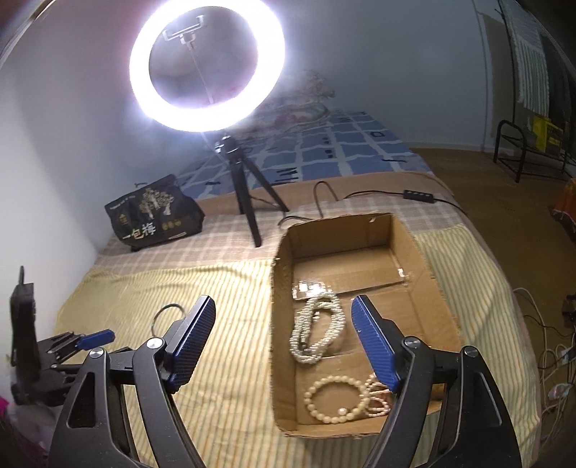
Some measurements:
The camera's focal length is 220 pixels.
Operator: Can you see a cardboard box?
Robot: Yes.
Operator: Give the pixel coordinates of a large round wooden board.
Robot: This photo doesn't show any large round wooden board.
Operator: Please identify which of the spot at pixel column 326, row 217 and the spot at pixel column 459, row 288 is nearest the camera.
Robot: Should be the spot at pixel column 459, row 288.
